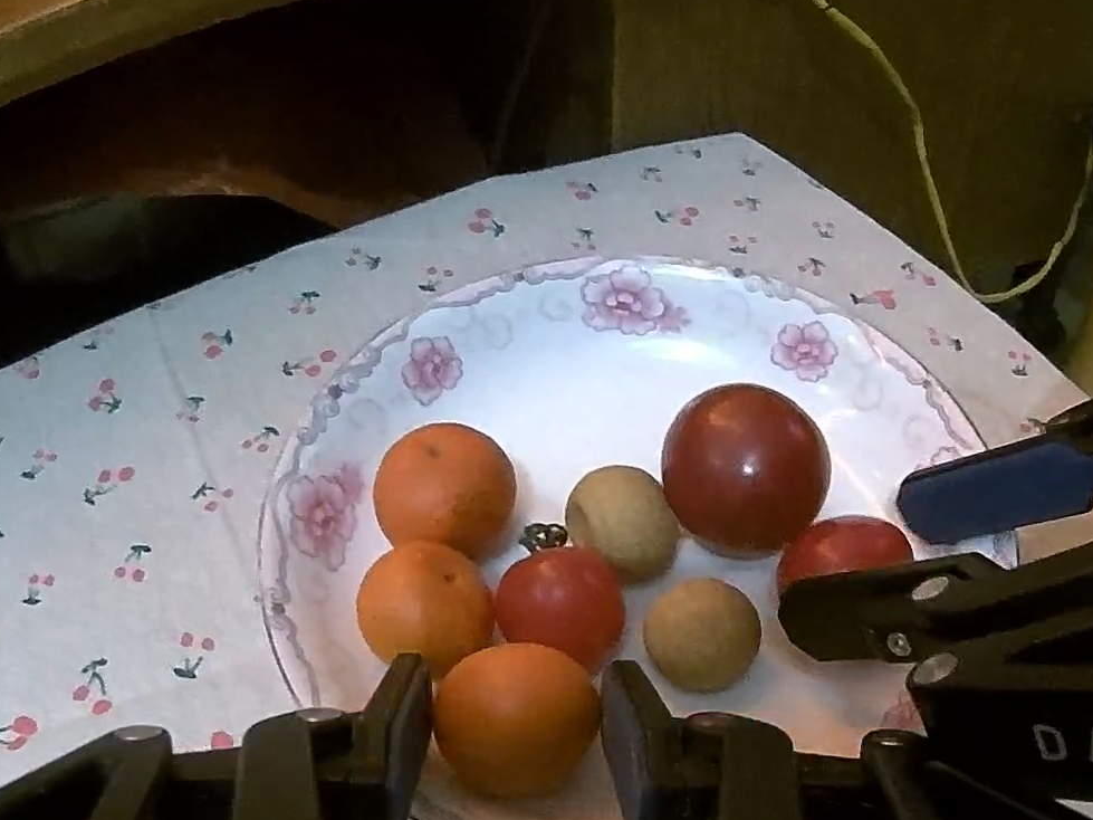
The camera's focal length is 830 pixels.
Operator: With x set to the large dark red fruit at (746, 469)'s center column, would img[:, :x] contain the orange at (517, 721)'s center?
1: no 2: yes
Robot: 2
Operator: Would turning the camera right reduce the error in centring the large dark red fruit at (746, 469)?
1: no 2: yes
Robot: 2
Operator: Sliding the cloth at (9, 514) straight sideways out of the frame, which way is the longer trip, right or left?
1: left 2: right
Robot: 2
